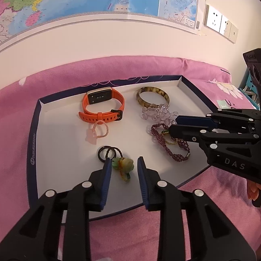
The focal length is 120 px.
Could you check if pixel (145, 40) is closer to the camera than 56 centimeters? (Y/N)
=> Y
Could you check if the watch at pixel (102, 106) is closer to the camera than 10 centimeters? (Y/N)
=> N
Could you check if pixel (112, 45) is closer to the camera than 40 centimeters? (Y/N)
=> Y
Could you check if pixel (182, 153) is closer to the camera than 7 centimeters? (Y/N)
=> N
